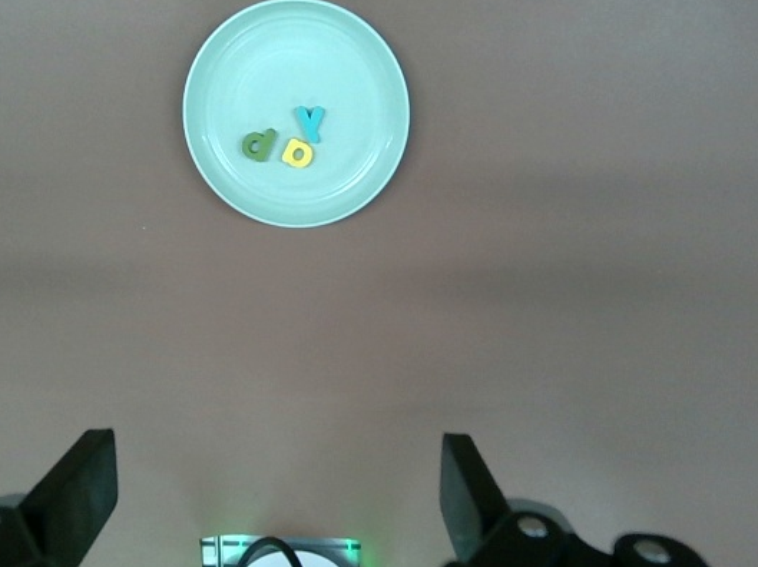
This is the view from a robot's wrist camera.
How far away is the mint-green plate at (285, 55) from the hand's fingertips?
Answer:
~15.5 in
